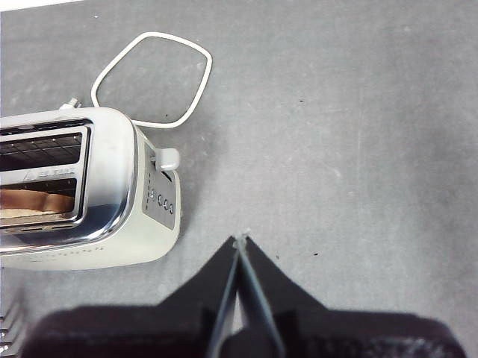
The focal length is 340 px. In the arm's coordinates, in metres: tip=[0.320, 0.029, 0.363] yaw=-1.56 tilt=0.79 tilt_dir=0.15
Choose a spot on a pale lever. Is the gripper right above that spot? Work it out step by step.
Pale lever: pixel (166, 159)
Going straight down, the gripper lands at: (277, 299)
Gap right in the image ≈ -0.117 m
Gap up in the image ≈ 0.143 m
Image right, in the arm's axes = (cos(yaw), sin(yaw)) = (cos(-1.56), sin(-1.56)) = (0.011, -1.000)
Image up, in the arm's axes = (-sin(yaw), cos(yaw)) = (1.000, 0.011)
Move = gap right × image right + gap up × image up = -0.117 × (0.011, -1.000) + 0.143 × (1.000, 0.011) = (0.142, 0.119) m
Target = tip + move = (0.320, 0.029) + (0.142, 0.119) = (0.462, 0.148) m
Length of the move = √(0.142² + 0.119²) = 0.185 m
Lined up (within 0.02 m)? 0.185 ≥ 0.02, so no
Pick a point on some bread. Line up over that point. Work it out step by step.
Bread: pixel (34, 201)
Going straight down, the gripper lands at: (277, 299)
Gap right in the image ≈ -0.210 m
Gap up in the image ≈ 0.071 m
Image right, in the arm's axes = (cos(yaw), sin(yaw)) = (cos(-1.56), sin(-1.56)) = (0.011, -1.000)
Image up, in the arm's axes = (-sin(yaw), cos(yaw)) = (1.000, 0.011)
Move = gap right × image right + gap up × image up = -0.210 × (0.011, -1.000) + 0.071 × (1.000, 0.011) = (0.069, 0.211) m
Target = tip + move = (0.320, 0.029) + (0.069, 0.211) = (0.389, 0.240) m
Length of the move = √(0.069² + 0.211²) = 0.222 m
Lined up before the move (within 0.02 m)? 0.222 ≥ 0.02, so no
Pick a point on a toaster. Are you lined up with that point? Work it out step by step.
Toaster: pixel (112, 217)
Going straight down, the gripper lands at: (277, 299)
Gap right in the image ≈ -0.150 m
Gap up in the image ≈ 0.064 m
Image right, in the arm's axes = (cos(yaw), sin(yaw)) = (cos(-1.56), sin(-1.56)) = (0.011, -1.000)
Image up, in the arm's axes = (-sin(yaw), cos(yaw)) = (1.000, 0.011)
Move = gap right × image right + gap up × image up = -0.150 × (0.011, -1.000) + 0.064 × (1.000, 0.011) = (0.062, 0.151) m
Target = tip + move = (0.320, 0.029) + (0.062, 0.151) = (0.382, 0.180) m
Length of the move = √(0.062² + 0.151²) = 0.163 m
Lined up (within 0.02 m)? 0.163 ≥ 0.02, so no
